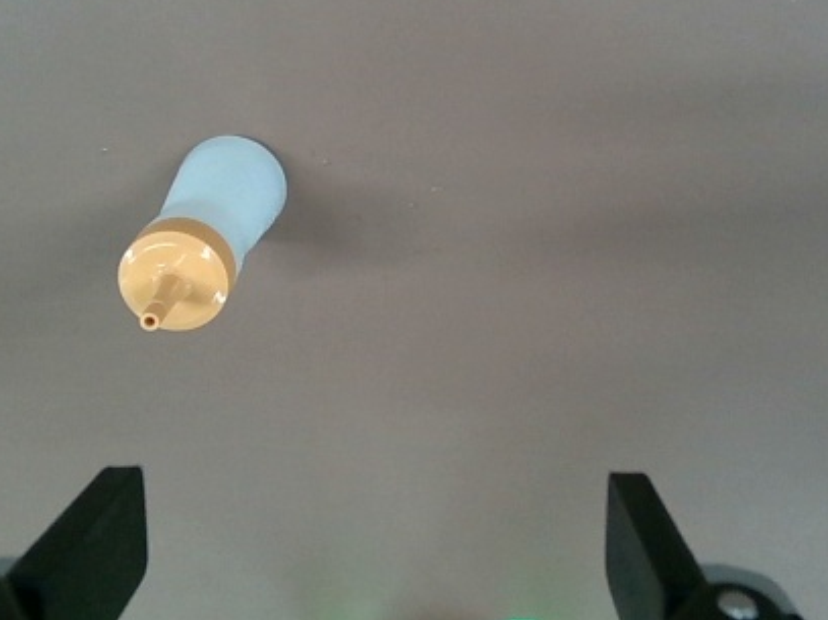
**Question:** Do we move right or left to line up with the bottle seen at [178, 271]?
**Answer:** left

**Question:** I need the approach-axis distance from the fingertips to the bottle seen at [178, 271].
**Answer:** 0.212 m

